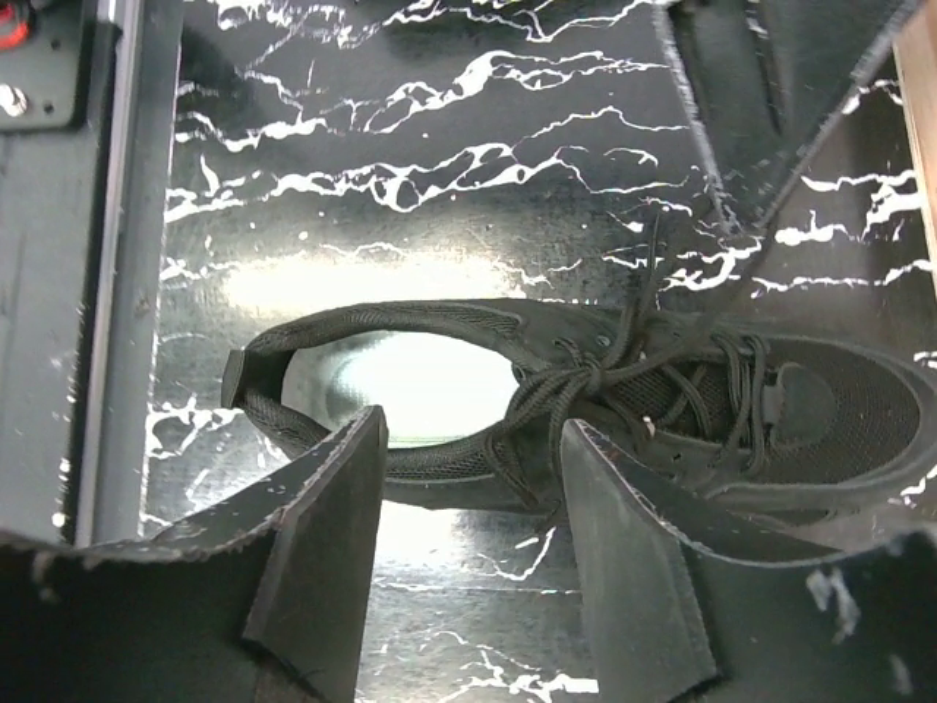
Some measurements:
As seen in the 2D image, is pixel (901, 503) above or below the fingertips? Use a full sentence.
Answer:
In the 2D image, pixel (901, 503) is below the fingertips.
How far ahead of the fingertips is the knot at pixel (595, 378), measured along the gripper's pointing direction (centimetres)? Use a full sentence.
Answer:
For the fingertips to be even with the knot at pixel (595, 378), the arm must advance 2.8 cm.
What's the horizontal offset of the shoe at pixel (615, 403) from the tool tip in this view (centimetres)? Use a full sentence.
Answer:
In the left-right direction, the shoe at pixel (615, 403) is displaced from the claw by 4.6 cm to the right.
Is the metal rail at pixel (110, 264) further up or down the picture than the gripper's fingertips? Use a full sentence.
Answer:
In the picture, the metal rail at pixel (110, 264) appears further up.
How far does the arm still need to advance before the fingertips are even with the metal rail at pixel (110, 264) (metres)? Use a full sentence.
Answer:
Moving straight along its axis, the tool tip reaches the level of the metal rail at pixel (110, 264) after 0.167 m.
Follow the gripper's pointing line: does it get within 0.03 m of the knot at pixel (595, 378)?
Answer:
Nope
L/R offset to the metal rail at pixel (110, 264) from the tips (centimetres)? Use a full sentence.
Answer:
To be in line with the metal rail at pixel (110, 264), the fingertips should slide 20.3 cm to the left.
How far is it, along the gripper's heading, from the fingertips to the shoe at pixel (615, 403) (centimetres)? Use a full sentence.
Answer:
The approach-axis offset between the TCP and the shoe at pixel (615, 403) is 2.4 cm.
